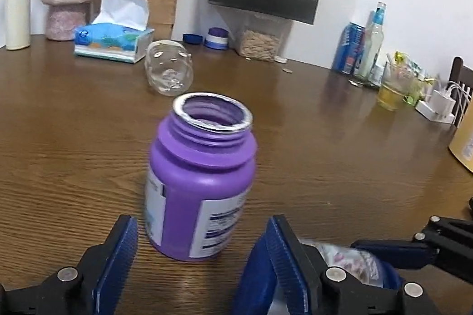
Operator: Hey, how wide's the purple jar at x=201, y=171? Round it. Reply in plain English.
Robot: It's about 6cm across.
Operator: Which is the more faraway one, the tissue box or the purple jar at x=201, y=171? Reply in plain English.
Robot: Looks like the tissue box.
